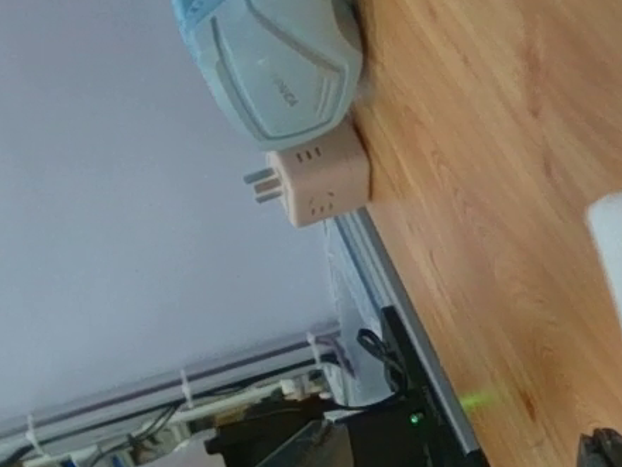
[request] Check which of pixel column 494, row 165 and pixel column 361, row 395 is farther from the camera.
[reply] Pixel column 361, row 395
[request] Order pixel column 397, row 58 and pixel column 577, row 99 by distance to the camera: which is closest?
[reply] Pixel column 577, row 99
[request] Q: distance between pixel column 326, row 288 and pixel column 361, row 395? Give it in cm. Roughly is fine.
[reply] 13 centimetres
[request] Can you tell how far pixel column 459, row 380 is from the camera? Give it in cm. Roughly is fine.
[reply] 53 centimetres
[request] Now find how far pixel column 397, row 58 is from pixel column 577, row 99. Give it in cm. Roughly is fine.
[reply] 21 centimetres
